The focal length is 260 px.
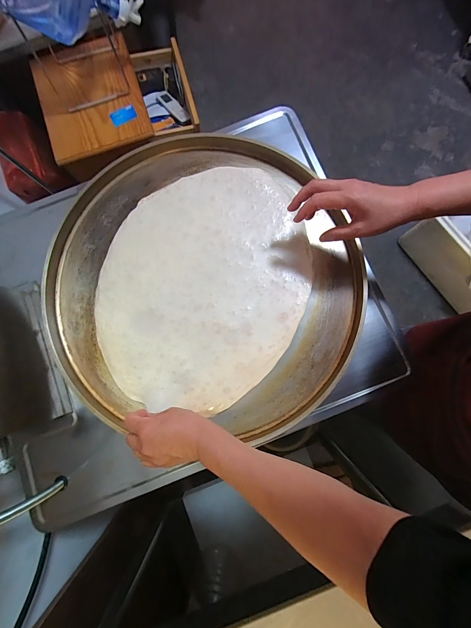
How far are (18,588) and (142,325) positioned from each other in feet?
2.123

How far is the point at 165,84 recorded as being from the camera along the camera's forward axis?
1067 millimetres

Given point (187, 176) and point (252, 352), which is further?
point (187, 176)

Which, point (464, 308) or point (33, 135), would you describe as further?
point (464, 308)

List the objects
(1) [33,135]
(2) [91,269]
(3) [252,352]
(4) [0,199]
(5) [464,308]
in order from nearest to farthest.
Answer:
1. (3) [252,352]
2. (2) [91,269]
3. (4) [0,199]
4. (1) [33,135]
5. (5) [464,308]

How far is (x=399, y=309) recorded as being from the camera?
4.333ft

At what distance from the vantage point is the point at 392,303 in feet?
4.366

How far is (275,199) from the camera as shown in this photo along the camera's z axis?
1.641ft

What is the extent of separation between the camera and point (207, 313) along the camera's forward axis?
0.468 m

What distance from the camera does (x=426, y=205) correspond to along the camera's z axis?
1.078ft

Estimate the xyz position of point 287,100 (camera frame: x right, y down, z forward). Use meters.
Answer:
(0.304, -1.243, 1.514)

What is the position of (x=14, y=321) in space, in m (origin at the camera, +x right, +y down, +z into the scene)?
(-0.425, 0.014, 0.500)

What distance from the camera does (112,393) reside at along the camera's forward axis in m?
0.478

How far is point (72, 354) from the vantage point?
489mm

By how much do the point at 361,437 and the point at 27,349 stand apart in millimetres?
1209

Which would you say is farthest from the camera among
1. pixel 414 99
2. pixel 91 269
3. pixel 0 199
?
pixel 414 99

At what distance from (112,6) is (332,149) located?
1162 millimetres

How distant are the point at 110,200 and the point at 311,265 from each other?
0.423m

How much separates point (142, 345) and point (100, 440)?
10.38 inches

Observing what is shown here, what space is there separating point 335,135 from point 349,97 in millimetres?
264

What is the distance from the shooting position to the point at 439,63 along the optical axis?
1.510m

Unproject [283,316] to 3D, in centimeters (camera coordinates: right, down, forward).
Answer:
(8.5, 0.5, 46.5)

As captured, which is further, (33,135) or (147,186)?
(33,135)
